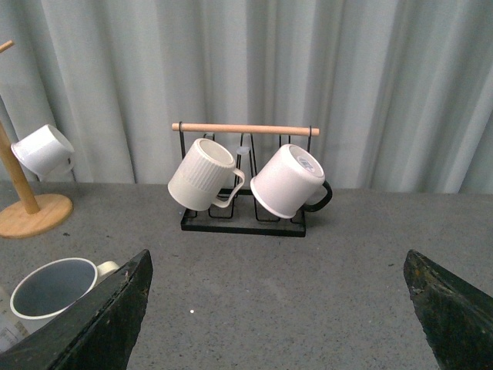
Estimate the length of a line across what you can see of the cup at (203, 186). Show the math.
True span ≈ 11.3 cm
Opposite edges: (190, 208), (226, 150)
Apparent span = √((226 - 190)² + (208 - 150)²) = 68 px
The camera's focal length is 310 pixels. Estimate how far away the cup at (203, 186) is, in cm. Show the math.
Depth = focal length × true span / apparent span = 310 × 11.3 / 68 = 51.5 cm
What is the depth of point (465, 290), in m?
0.077
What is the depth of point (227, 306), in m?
0.415
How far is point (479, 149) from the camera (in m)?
0.640
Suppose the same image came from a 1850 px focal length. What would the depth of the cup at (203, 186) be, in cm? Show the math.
Depth = focal length × true span / apparent span = 1850 × 11.3 / 68 = 307.4 cm
